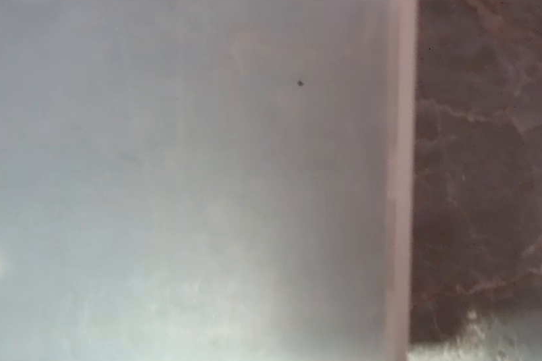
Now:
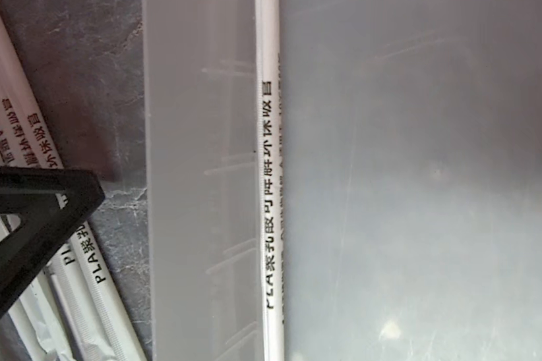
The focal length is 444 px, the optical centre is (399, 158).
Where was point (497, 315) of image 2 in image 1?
[151, 213]
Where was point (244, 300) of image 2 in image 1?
out of view
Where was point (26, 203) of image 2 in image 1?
out of view
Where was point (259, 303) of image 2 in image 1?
out of view
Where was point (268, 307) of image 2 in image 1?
out of view
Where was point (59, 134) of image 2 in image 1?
out of view
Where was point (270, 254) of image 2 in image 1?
out of view
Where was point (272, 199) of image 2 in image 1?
out of view
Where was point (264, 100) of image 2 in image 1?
out of view
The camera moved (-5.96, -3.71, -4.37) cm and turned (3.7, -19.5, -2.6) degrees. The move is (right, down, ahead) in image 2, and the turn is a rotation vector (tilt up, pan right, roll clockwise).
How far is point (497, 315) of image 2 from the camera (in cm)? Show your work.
In image 1: (151, 213)
Lens distortion: small, but non-square pixels can throw off triangulation
Estimated depth ≈ 16.9 cm
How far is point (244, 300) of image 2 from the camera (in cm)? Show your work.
In image 1: out of view, so can't triangulate
Estimated depth ≈ 19.6 cm
